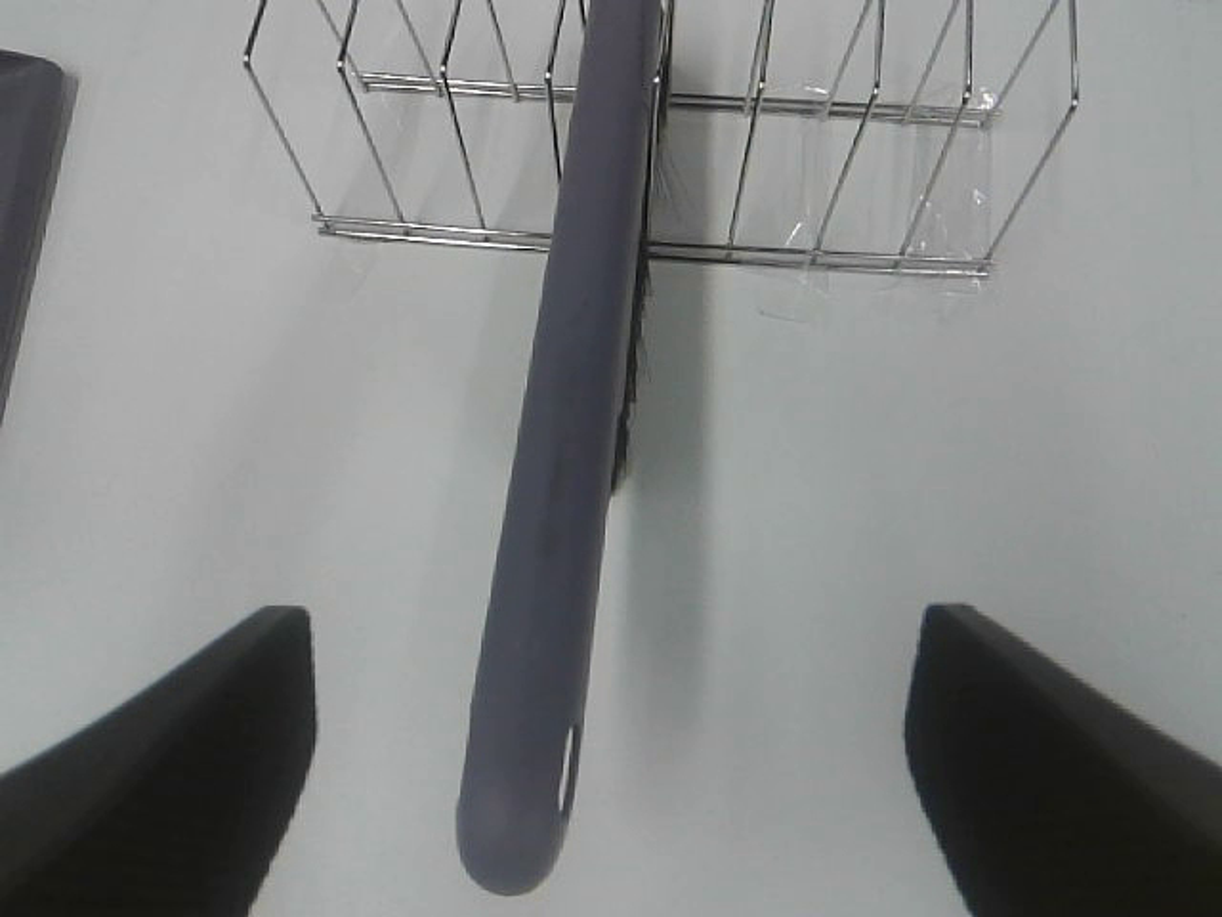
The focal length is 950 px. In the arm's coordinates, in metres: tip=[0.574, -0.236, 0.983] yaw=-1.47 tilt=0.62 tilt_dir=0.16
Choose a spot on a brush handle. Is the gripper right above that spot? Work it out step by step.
Brush handle: pixel (531, 677)
Spot straight below the gripper: (626, 676)
Offset right in the picture ≈ -0.022 m
Offset up in the picture ≈ -0.001 m
Picture right, in the arm's axes = (cos(yaw), sin(yaw)) = (cos(-1.47), sin(-1.47)) = (0.101, -0.995)
Picture up, in the arm's axes = (-sin(yaw), cos(yaw)) = (0.995, 0.101)
Move = offset right · picture right + offset up · picture up = -0.022 · (0.101, -0.995) + (-0.001) · (0.995, 0.101) = (-0.003, 0.022) m
New position = tip + move = (0.574, -0.236) + (-0.003, 0.022) = (0.571, -0.214) m
Distance to move = √((-0.003)² + 0.022²) = 0.022 m
Lined up (within 0.02 m)? 0.022 ≥ 0.02, so no
